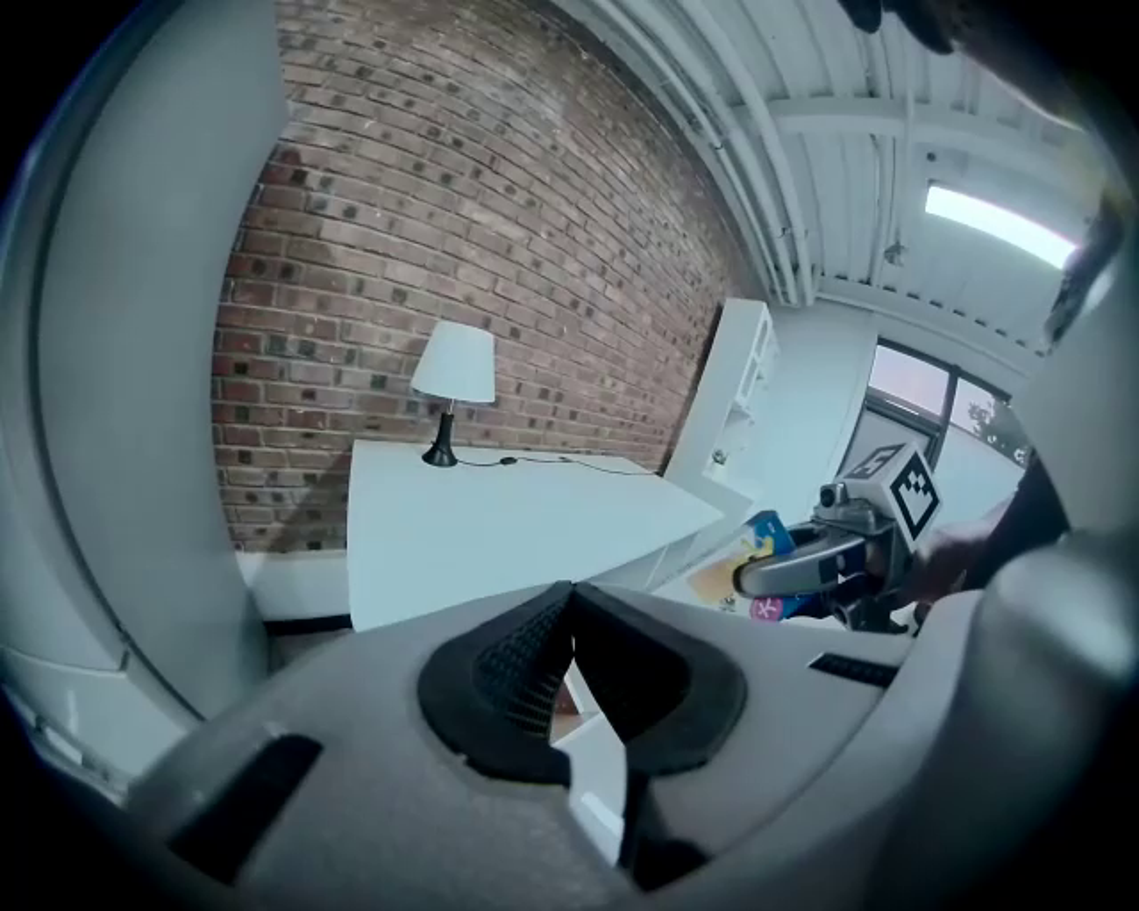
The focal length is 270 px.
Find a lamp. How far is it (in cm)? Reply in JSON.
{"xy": [456, 365], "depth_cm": 58.1}
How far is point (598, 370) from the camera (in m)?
1.16
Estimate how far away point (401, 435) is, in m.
0.74
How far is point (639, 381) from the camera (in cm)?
137.7
